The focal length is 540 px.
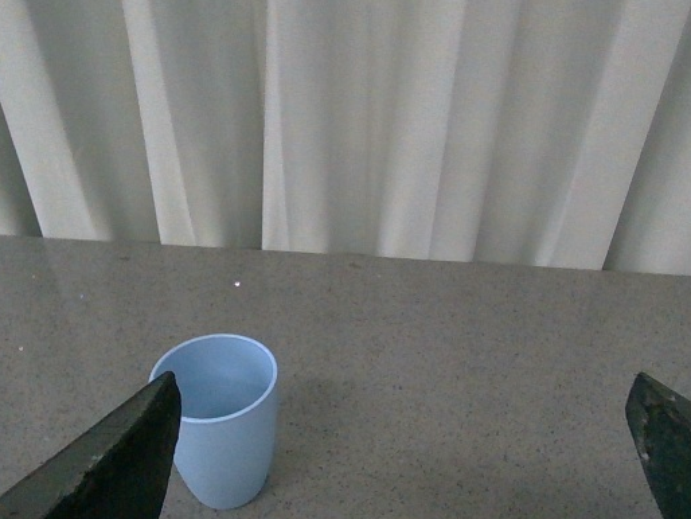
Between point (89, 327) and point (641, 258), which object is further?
point (641, 258)

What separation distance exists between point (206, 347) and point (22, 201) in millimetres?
503

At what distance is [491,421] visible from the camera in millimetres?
447

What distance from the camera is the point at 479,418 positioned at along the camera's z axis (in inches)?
17.70

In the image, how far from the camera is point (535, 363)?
0.514 meters

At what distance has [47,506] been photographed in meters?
0.064

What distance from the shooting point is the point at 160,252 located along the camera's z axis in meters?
0.685

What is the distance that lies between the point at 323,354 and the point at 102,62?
1.324 ft

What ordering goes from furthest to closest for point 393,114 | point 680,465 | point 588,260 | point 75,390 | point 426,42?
point 588,260
point 393,114
point 426,42
point 75,390
point 680,465

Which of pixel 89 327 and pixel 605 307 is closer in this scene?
pixel 89 327

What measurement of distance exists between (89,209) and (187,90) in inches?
8.45

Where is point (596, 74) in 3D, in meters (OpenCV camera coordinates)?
(0.258, -0.190, 0.553)

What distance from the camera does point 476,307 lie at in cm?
59.8

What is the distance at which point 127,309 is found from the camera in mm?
574

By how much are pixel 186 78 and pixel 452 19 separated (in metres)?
0.278

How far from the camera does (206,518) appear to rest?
1.191 feet

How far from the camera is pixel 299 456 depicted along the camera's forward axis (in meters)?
0.410

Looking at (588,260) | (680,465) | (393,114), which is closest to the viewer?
(680,465)

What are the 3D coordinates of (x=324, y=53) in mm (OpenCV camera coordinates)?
(-21, -210, 554)

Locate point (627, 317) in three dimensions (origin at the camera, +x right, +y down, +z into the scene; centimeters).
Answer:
(31.2, 6.5, 58.8)

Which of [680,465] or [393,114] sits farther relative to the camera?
[393,114]

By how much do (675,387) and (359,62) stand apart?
1.476 ft

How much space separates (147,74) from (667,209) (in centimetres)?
60.2
